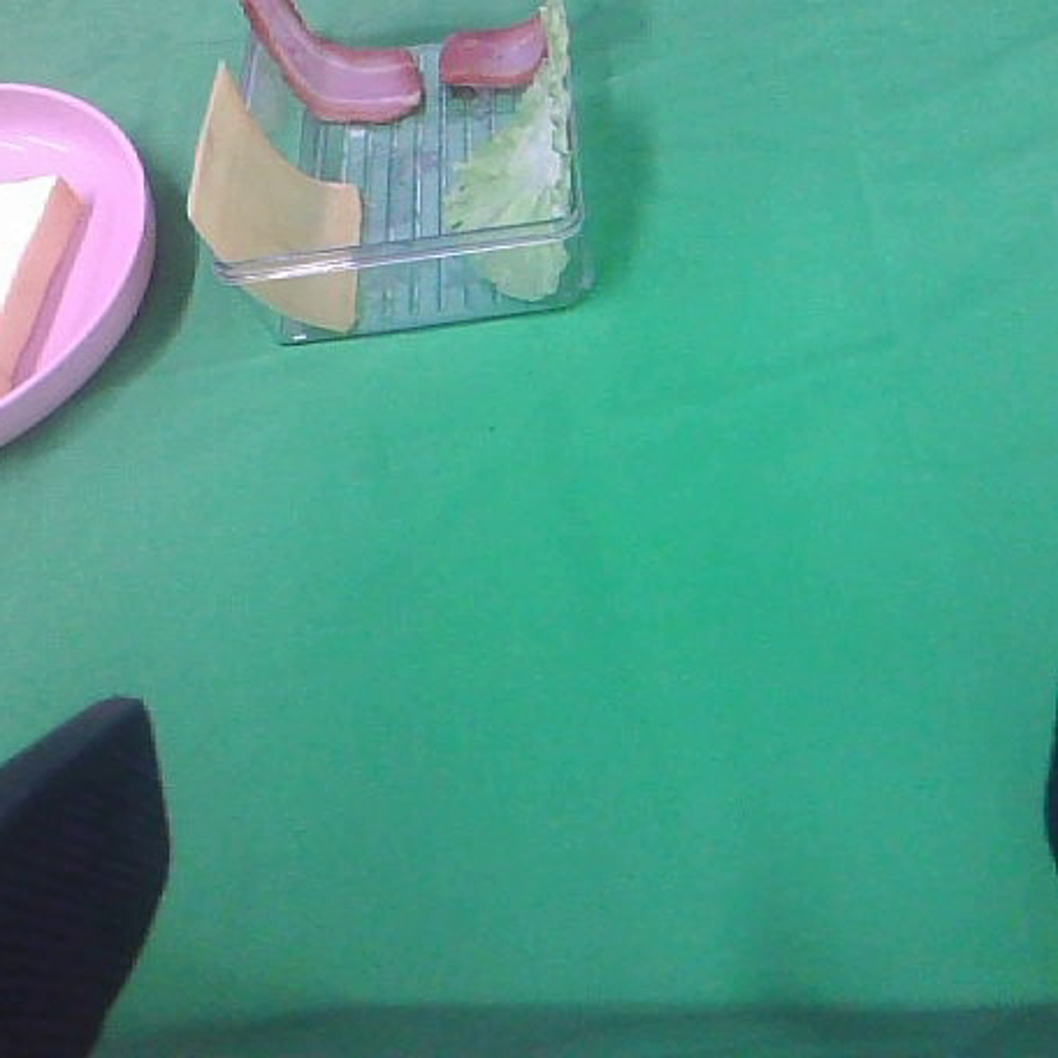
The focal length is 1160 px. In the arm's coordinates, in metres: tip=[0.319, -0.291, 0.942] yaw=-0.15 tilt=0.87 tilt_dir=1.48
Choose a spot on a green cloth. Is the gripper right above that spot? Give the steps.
Green cloth: at (602, 650)
Going straight down, the gripper lands at: (617, 970)
Gap right in the picture ≈ -0.002 m
Gap up in the picture ≈ 0.090 m
Picture right, in the arm's axes = (cos(yaw), sin(yaw)) = (cos(-0.15), sin(-0.15)) = (0.989, -0.149)
Picture up, in the arm's axes = (-sin(yaw), cos(yaw)) = (0.149, 0.989)
Move = gap right × picture right + gap up × picture up = -0.002 × (0.989, -0.149) + 0.090 × (0.149, 0.989) = (0.011, 0.089) m
New position = tip + move = (0.319, -0.291) + (0.011, 0.089) = (0.330, -0.202) m
Distance to move = √(0.011² + 0.089²) = 0.090 m
Lined up (within 0.02 m)? 0.090 ≥ 0.02, so no
